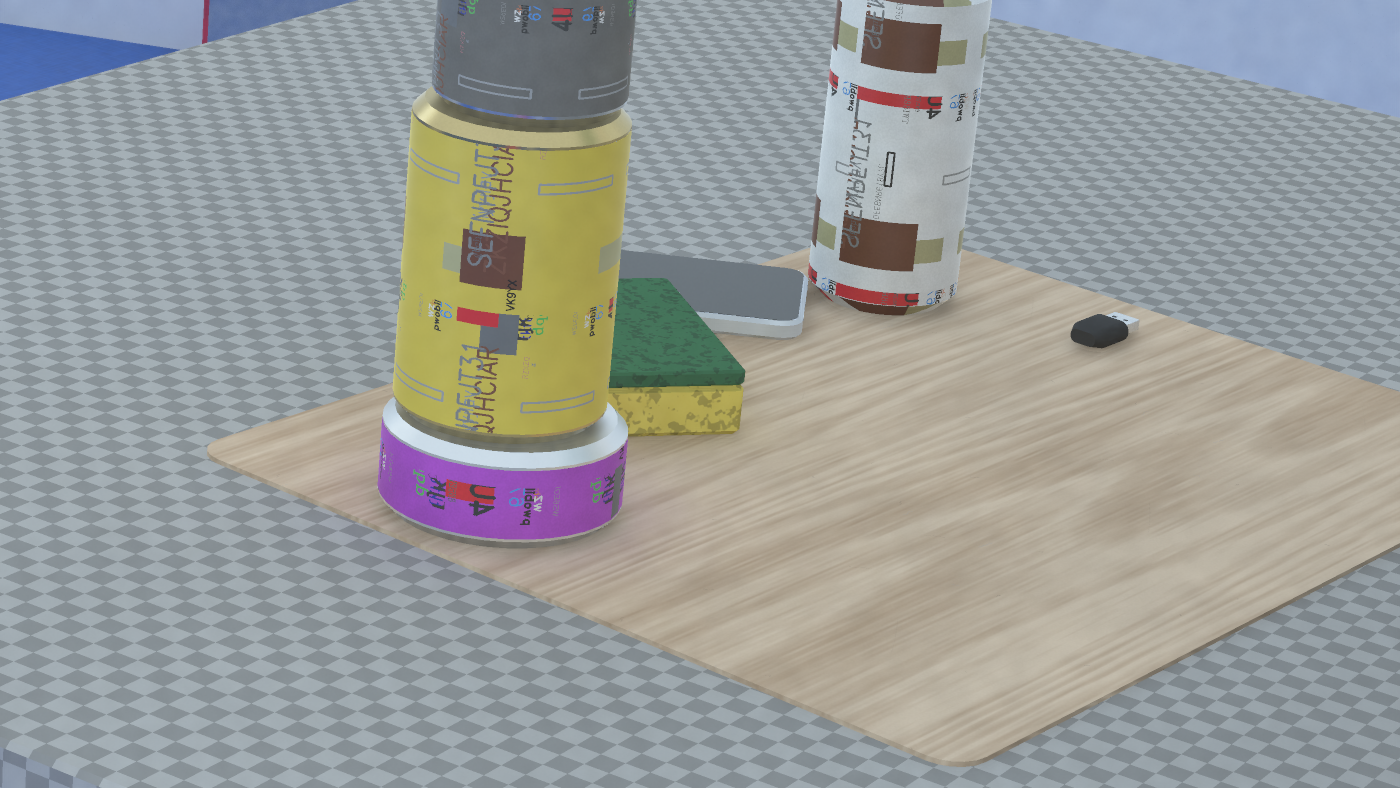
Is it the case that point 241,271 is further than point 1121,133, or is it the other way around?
point 1121,133

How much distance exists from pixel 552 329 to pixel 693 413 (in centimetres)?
14.1

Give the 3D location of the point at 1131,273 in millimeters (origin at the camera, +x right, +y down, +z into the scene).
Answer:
(184, -52, 1662)

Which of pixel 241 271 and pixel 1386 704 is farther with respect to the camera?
pixel 241 271

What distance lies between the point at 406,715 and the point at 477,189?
0.187 m

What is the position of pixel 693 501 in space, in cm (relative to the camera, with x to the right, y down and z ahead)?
(-0.2, 3.8, 137.1)

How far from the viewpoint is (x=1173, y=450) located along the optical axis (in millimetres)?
1462

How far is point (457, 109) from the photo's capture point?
1285 mm

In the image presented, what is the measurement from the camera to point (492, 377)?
4.257 feet

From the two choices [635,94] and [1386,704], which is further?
[635,94]

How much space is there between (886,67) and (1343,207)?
333mm

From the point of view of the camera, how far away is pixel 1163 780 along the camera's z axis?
1.198m

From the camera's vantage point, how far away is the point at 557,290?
1.291 metres

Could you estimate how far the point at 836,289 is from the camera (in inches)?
61.97

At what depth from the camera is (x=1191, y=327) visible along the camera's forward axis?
1.597 metres

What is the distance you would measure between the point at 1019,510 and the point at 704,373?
0.415ft

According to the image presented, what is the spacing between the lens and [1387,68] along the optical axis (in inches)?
164.81
